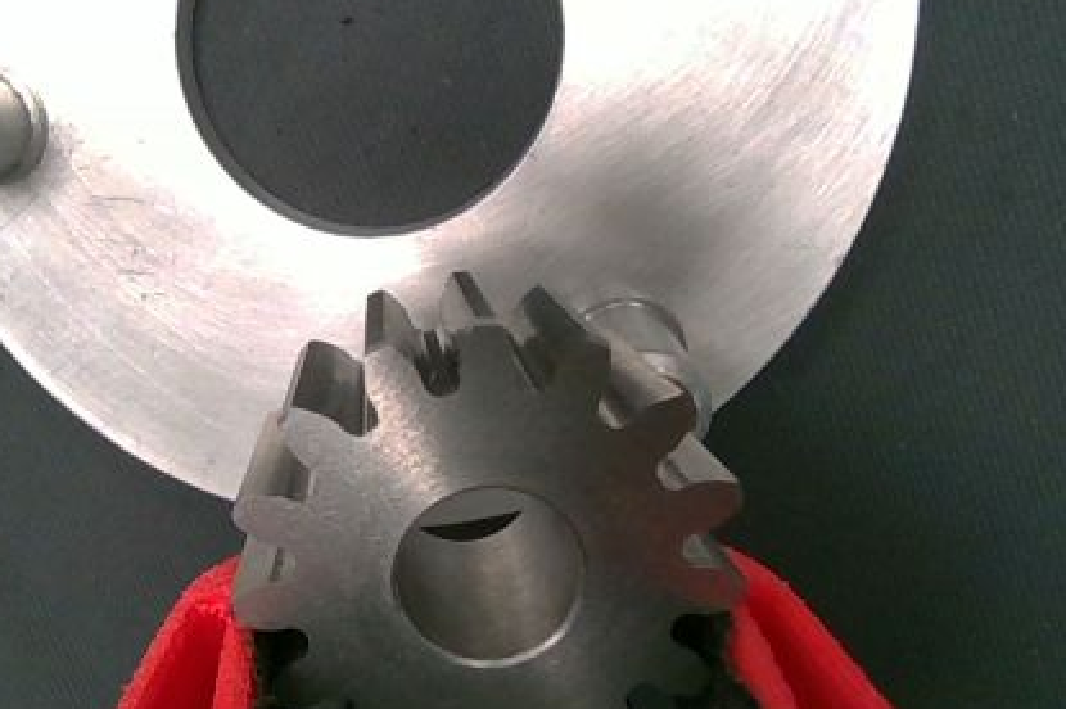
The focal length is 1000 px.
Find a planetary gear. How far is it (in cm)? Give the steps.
Pixel: (497, 604)
Endpoints: (242, 492), (739, 576)
Size in pixels = √((739 − 242)² + (576 − 492)²) = 504 px
Actual size ≈ 4.0 cm
Depth = focal length × actual size ÷ size in pixels = 1000 × 4.0 ÷ 504 = 7.9 cm
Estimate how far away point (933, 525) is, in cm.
14.5
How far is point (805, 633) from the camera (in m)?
0.077
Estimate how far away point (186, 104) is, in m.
0.134
